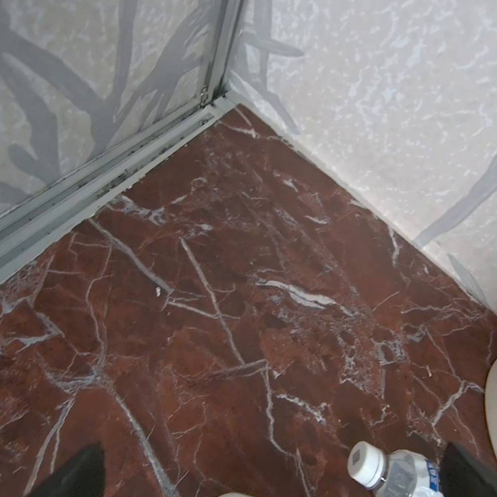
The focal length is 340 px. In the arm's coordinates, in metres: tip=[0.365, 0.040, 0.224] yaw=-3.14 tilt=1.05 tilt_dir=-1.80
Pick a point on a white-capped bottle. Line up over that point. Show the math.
White-capped bottle: at (401, 479)
Spot straight below the gripper: (164, 481)
Gap right in the image ≈ 0.191 m
Gap up in the image ≈ 0.000 m
Image right, in the arm's axes = (cos(yaw), sin(yaw)) = (cos(-3.14), sin(-3.14)) = (-1.000, -0.002)
Image up, in the arm's axes = (-sin(yaw), cos(yaw)) = (0.002, -1.000)
Move = gap right × image right + gap up × image up = 0.191 × (-1.000, -0.002) + 0.000 × (0.002, -1.000) = (-0.191, 0.000) m
New position = tip + move = (0.365, 0.040) + (-0.191, 0.000) = (0.174, 0.040) m
Length of the move = √((-0.191)² + 0.000²) = 0.191 m
Already lined up (within 0.02 m)? 0.191 ≥ 0.02, so no
